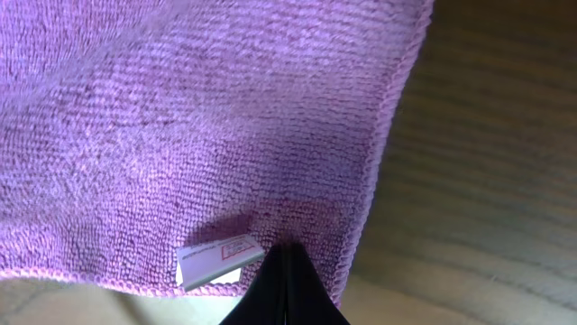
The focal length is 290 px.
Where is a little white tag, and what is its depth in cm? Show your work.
Location: (207, 261)
Endpoints: (177, 271), (263, 253)
Size in pixels = sqrt((263 - 177)^2 + (271 - 253)^2) = 88 px
Actual size ≈ 2.7 cm
Distance = focal length * actual size / size in pixels = 290 * 2.7 / 88 = 8.9 cm
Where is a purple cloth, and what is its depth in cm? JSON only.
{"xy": [196, 112], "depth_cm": 8.6}
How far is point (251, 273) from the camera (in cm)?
9.4
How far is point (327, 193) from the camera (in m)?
0.09
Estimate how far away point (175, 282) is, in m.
0.10
